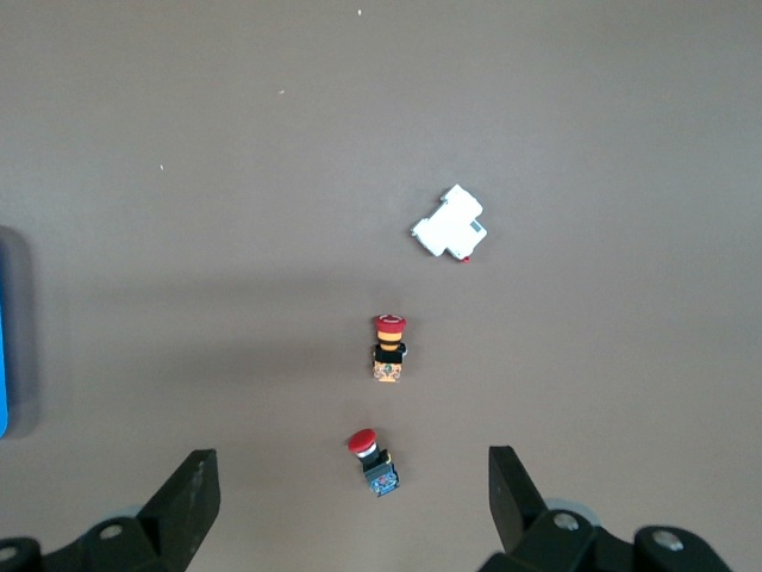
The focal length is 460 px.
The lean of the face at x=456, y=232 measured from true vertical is 88°.
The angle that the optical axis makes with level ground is 82°.
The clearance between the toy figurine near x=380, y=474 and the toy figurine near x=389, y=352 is 71 millimetres.
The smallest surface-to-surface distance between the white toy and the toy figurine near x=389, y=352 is 85 millimetres.
